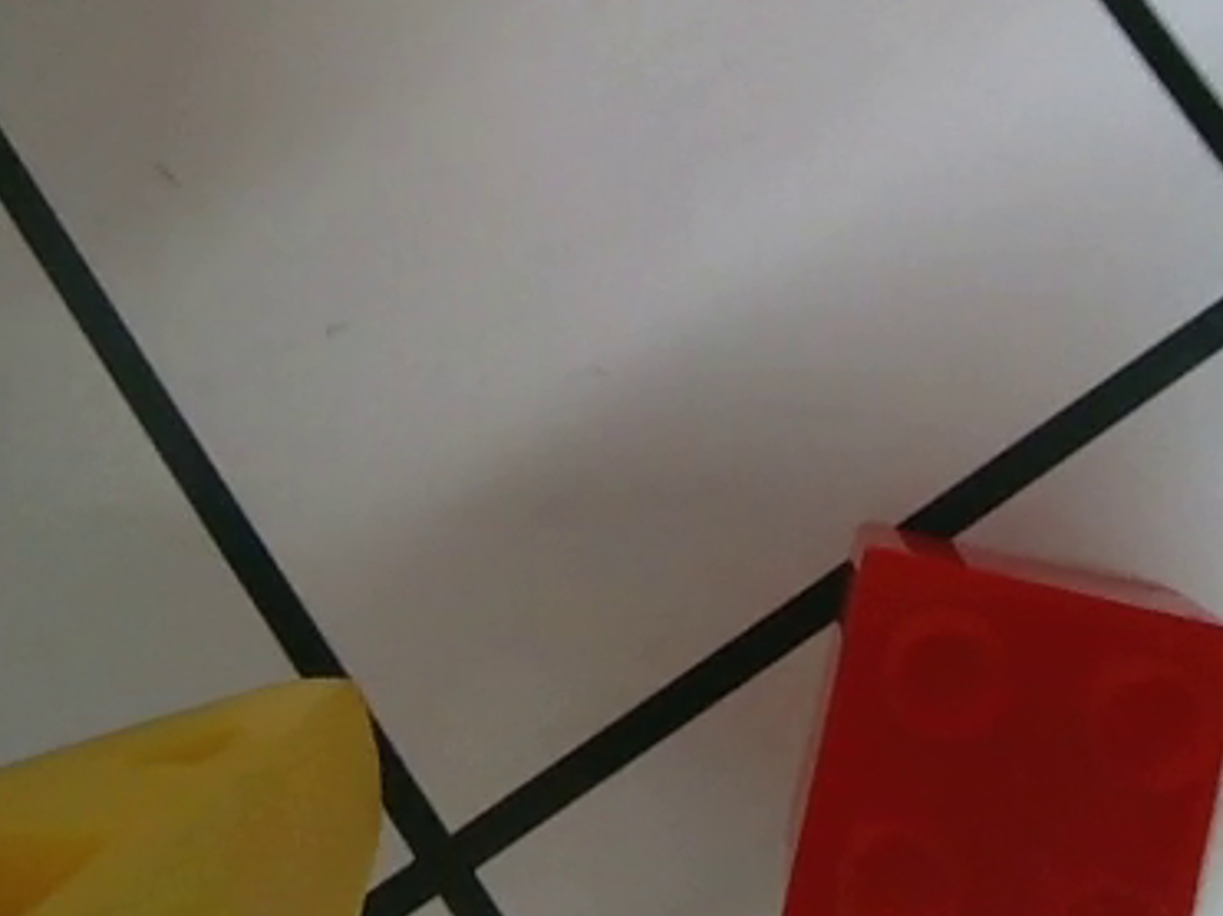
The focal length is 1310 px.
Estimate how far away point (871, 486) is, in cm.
12.3
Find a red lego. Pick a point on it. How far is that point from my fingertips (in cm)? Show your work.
Where the fingertips would meet: pixel (814, 749), depth ≈ 9.4 cm
Red lego: pixel (1033, 719), depth ≈ 10.1 cm
Forward = object depth - fingertip depth = 10.1 - 9.4 = 0.7 cm
Right of the fingertips ≈ 1.7 cm
Down from the fingertips ≈ 0.0 cm
Distance = √(forward² + right² + down²) = √(0.7² + 1.7² + 0.0²) = 1.8 cm
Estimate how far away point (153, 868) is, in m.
0.066
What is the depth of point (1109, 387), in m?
0.123
